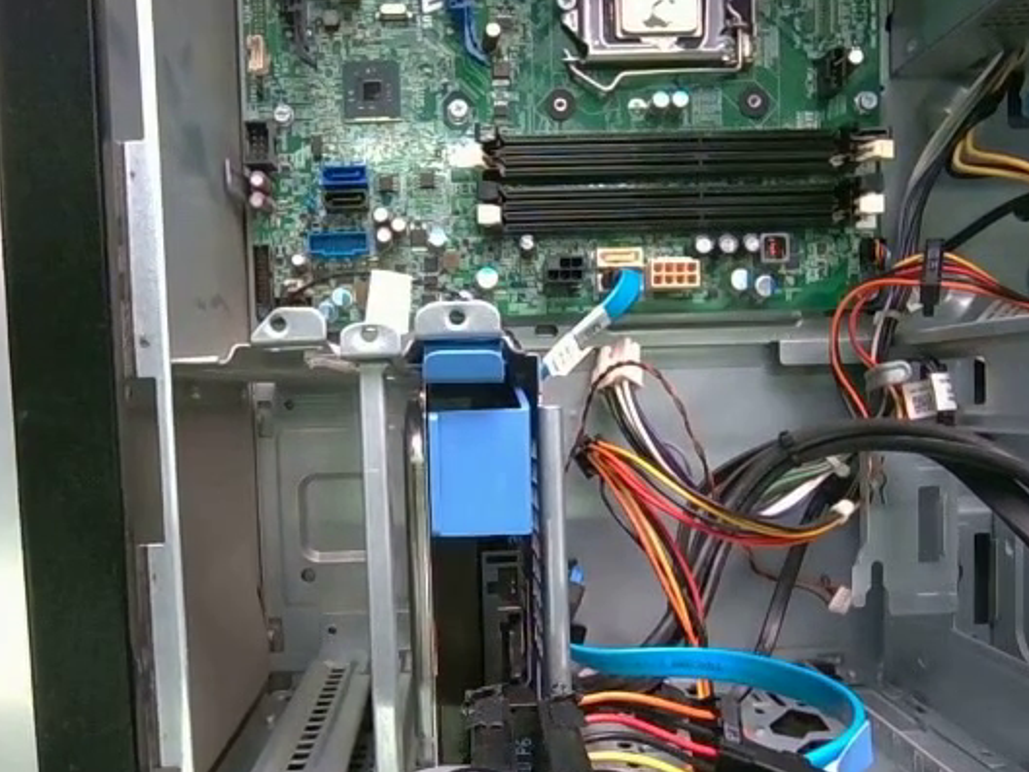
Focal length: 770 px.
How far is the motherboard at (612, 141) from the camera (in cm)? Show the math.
True size ≈ 23.9 cm
Edge pixels: (246, 141), (887, 141)
Size in the image = 887 - 246 = 641 px
Distance = focal length × true size / size in the image = 770 × 23.9 / 641 = 28.7 cm
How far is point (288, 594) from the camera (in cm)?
31.8
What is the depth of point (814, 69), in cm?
30.0
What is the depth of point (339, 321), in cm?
29.9
